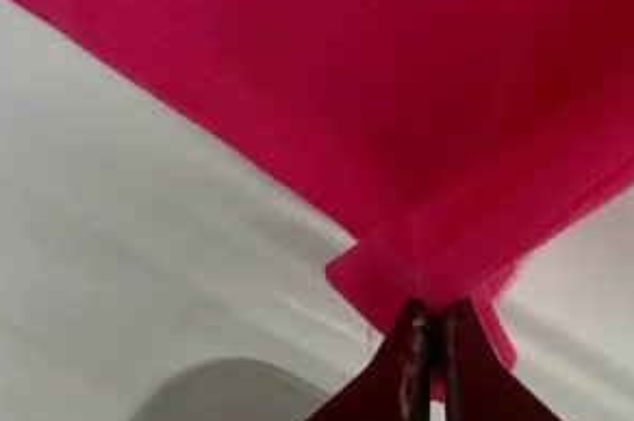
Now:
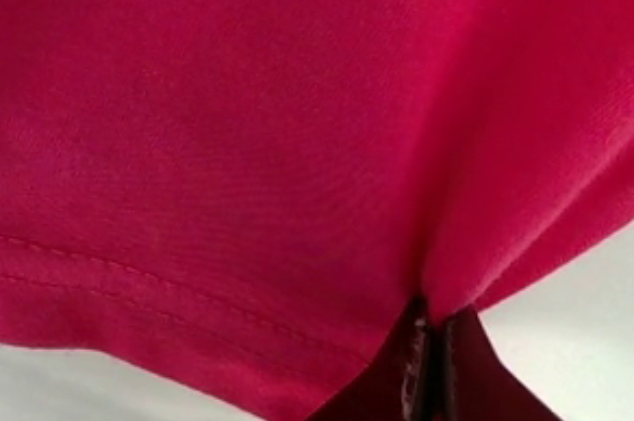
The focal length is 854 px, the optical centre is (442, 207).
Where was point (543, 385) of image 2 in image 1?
[525, 281]
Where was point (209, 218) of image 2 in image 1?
[295, 120]
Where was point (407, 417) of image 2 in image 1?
on the gripper
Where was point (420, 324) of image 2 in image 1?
on the gripper
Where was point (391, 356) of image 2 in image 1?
on the gripper
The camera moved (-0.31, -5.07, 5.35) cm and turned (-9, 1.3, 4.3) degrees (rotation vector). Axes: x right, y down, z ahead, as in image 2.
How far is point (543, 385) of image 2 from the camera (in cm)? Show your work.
In image 1: (525, 281)
Lens distortion: small
With the camera's turn undone = (525, 281) rotated by (9, -1.3, -4.3) degrees = (506, 141)
Shift in y = 141 - 385 = -244 px
Pixels from centre = 141 - 207 = -66 px
Depth = (focal length * move down - pixels from centre * move ahead) / shift = (854 * (-5.07) - (-66) * 5.35) / (-244) = (-4329.78 - (-353.1)) / (-244) = -3976.68 / (-244) = 16.3 cm
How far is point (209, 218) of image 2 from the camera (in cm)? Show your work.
In image 1: (295, 120)
Lens distortion: small
With the camera's turn undone = (295, 120) rotated by (9, -1.3, -4.3) degrees = (259, -7)
Shift in y = -7 - 218 = -225 px
Pixels from centre = -7 - 207 = -214 px
Depth = (focal length * move down - pixels from centre * move ahead) / shift = (854 * (-5.07) - (-214) * 5.35) / (-225) = (-4329.78 - (-1144.9)) / (-225) = -3184.88 / (-225) = 14.2 cm
